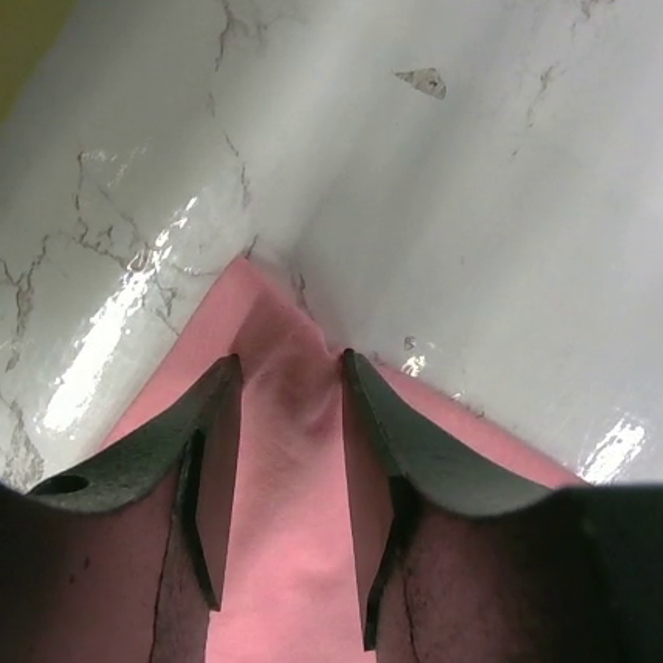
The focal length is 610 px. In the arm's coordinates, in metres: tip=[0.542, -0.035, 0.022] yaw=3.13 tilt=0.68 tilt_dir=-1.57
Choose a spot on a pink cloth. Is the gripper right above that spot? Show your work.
Pink cloth: pixel (291, 601)
Spot straight below the gripper: (289, 365)
Offset right in the image ≈ 0.000 m
Offset up in the image ≈ -0.072 m
Image right, in the arm's axes = (cos(yaw), sin(yaw)) = (cos(3.13), sin(3.13)) = (-1.000, 0.012)
Image up, in the arm's axes = (-sin(yaw), cos(yaw)) = (-0.012, -1.000)
Move = offset right × image right + offset up × image up = 0.000 × (-1.000, 0.012) + (-0.072) × (-0.012, -1.000) = (0.001, 0.072) m
Target = tip + move = (0.542, -0.035) + (0.001, 0.072) = (0.543, 0.037) m
Length of the move = √(0.001² + 0.072²) = 0.072 m
Lined up (within 0.02 m)? 0.072 ≥ 0.02, so no
